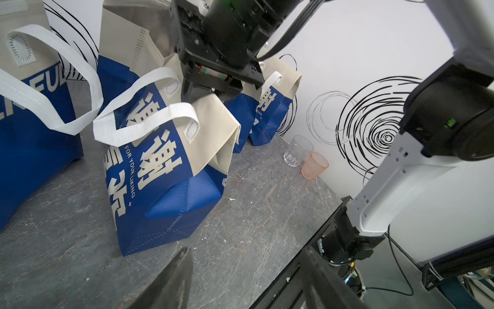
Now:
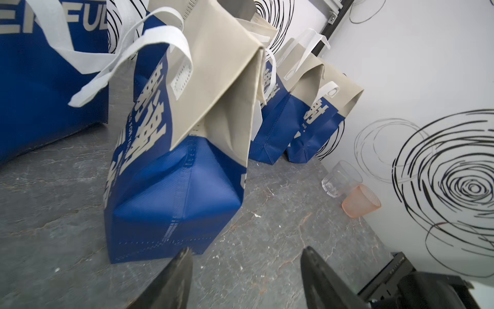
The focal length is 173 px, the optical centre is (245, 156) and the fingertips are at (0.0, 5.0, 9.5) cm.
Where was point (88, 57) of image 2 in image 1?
[75, 122]
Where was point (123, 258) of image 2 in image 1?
[133, 250]
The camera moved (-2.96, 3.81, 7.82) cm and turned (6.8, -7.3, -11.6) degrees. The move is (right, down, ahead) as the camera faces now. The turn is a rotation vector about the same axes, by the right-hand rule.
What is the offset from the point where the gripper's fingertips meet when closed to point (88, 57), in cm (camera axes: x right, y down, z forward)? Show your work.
In image 1: (75, 122)
Lens distortion: small
With the camera's turn undone = (75, 122) rotated by (-6.8, 7.3, 11.6) degrees = (124, 118)
Disparity in y = 118 - 57 = 61 px
Pixels from centre = 118 - 156 = -38 px
Depth = (focal length · move down - pixels from centre · move ahead) / disparity = (173 · 3.81 - (-38) · 7.82) / 61 = (659.13 - (-297.16)) / 61 = 956.29 / 61 = 15.7 cm
Right of the camera ≈ -14.3 cm
Down from the camera ≈ -8.5 cm
Offset = (right, down, depth) - fingertips = (-14.3, -8.5, 15.7) - (0.0, 5.0, 9.5) = (-14.3, -13.5, 6.2) cm
If I closed now, would that point be between the fingertips? no
